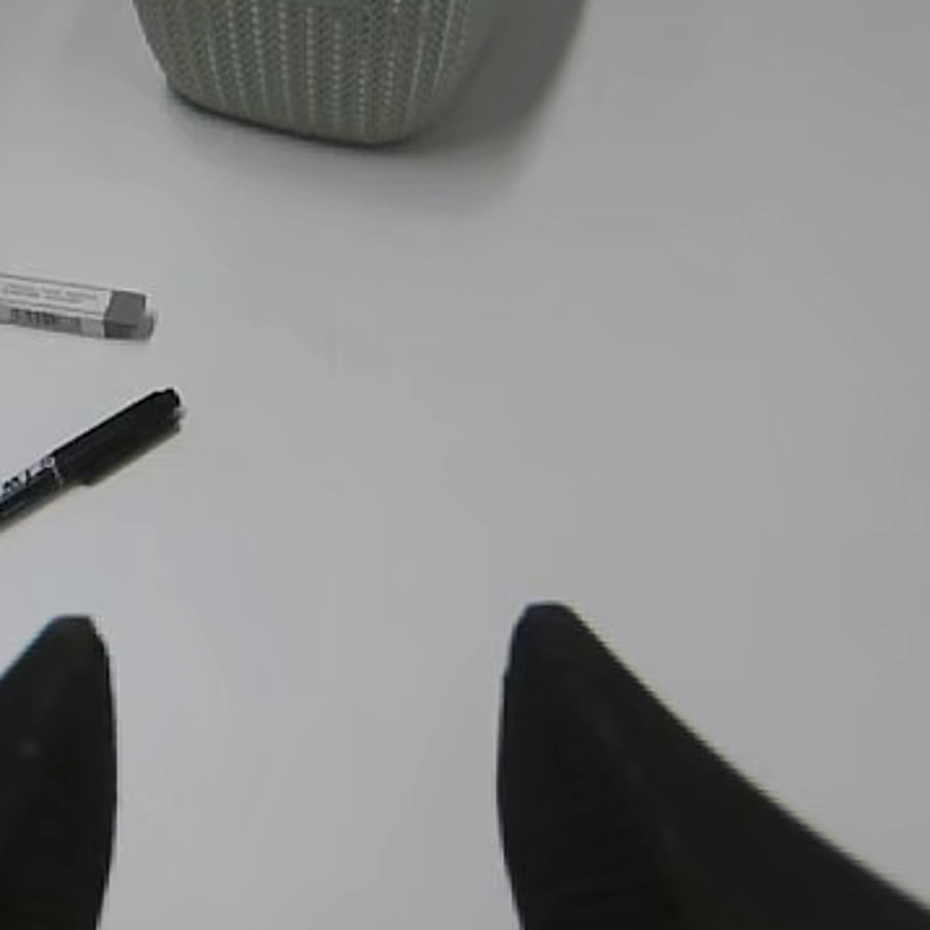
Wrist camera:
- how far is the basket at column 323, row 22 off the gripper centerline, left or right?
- 1.0 centimetres right
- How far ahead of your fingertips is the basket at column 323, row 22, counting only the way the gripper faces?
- Approximately 38.0 centimetres
